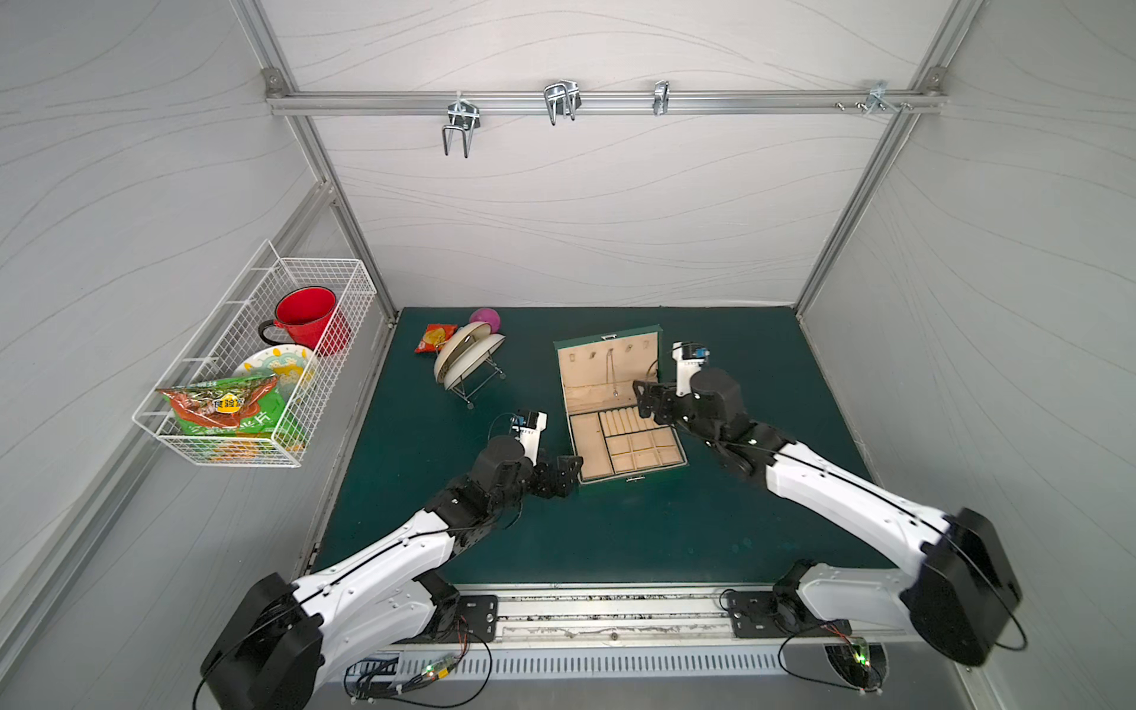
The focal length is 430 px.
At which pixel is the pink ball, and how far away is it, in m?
(488, 315), 1.145 m
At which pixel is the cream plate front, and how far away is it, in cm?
(487, 348), 91.6 cm
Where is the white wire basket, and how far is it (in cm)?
(309, 314), 68.1 cm
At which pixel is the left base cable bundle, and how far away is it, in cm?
(376, 680), 69.8 cm
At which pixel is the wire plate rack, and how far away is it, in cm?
(490, 368), 107.8 cm
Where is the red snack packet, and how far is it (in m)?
(435, 336), 1.148 m
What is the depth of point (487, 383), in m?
1.051
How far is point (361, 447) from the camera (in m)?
0.975
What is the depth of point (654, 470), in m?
0.870
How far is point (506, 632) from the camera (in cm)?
73.9
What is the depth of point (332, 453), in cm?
98.2
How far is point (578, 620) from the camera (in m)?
0.763
